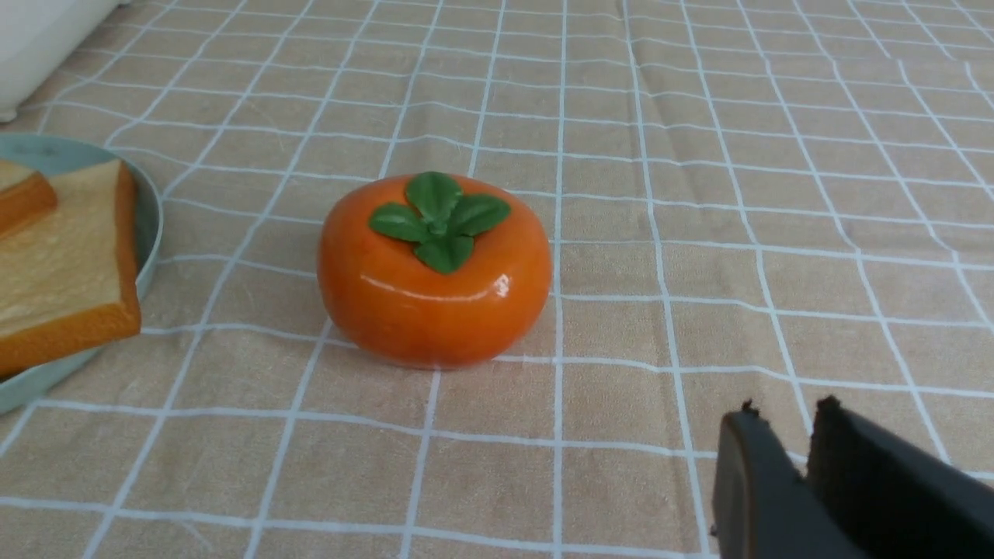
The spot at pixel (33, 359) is 1 inch above the work surface.
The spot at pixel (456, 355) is 1 inch above the work surface.
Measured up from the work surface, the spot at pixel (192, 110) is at 0 inches.
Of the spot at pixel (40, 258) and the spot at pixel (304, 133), the spot at pixel (304, 133) is lower.
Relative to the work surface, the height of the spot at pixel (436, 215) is 2 inches.
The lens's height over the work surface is 8 inches.
